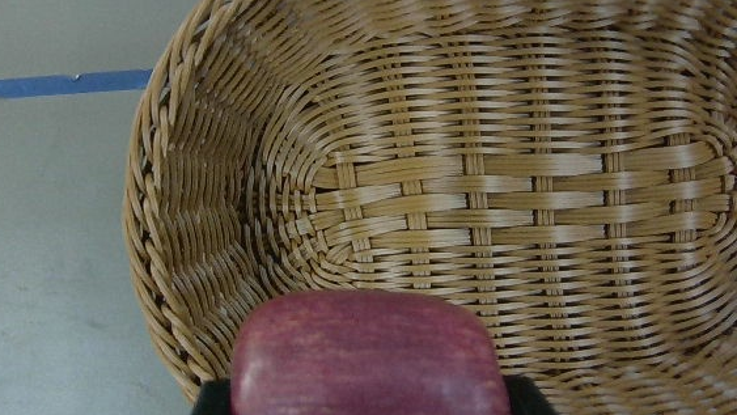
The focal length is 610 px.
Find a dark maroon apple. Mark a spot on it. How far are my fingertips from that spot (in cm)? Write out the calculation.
Where the fingertips would meet: pixel (366, 410), depth ≈ 16.0 cm
Dark maroon apple: pixel (368, 396), depth ≈ 13.3 cm
Forward = object depth − fingertip depth = 13.3 − 16.0 = -2.7 cm
Right of the fingertips ≈ -0.1 cm
Down from the fingertips ≈ -1.3 cm
Distance = √(forward² + right² + down²) = √((-2.7)² + (-0.1)² + (-1.3)²) = 3.0 cm
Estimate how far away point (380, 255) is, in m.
0.290
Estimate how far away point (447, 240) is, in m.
0.288
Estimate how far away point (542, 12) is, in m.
0.283
